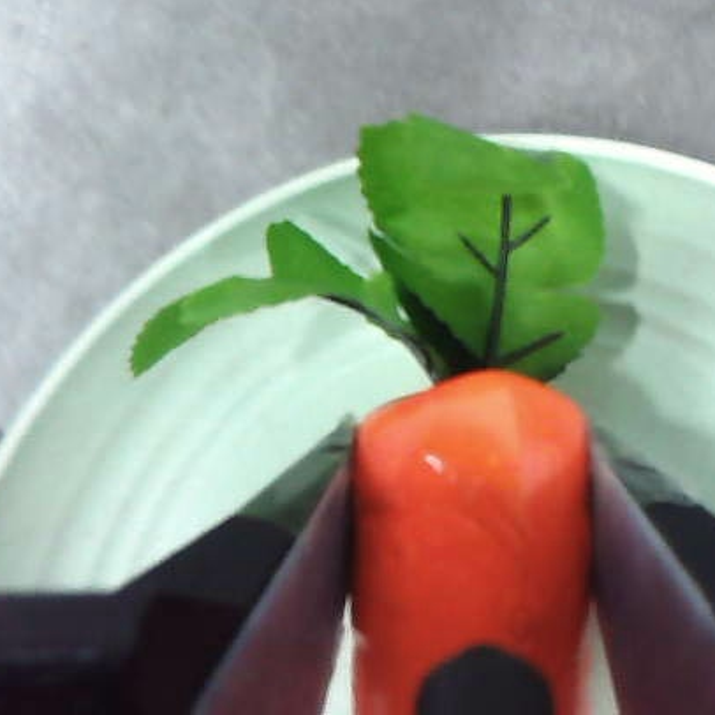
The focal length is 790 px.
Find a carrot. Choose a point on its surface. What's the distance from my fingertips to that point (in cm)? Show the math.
Where the fingertips would meet: at (471, 443), depth ≈ 13.4 cm
Carrot: at (471, 469), depth ≈ 10.7 cm
Forward = object depth − fingertip depth = 10.7 − 13.4 = -2.7 cm
Right of the fingertips ≈ 0.0 cm
Down from the fingertips ≈ -0.2 cm
Total distance = √(forward² + right² + down²) = √((-2.7)² + 0.0² + (-0.2)²) = 2.7 cm
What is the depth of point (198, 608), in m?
0.064
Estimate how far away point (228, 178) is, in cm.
19.7
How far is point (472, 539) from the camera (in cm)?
10.3
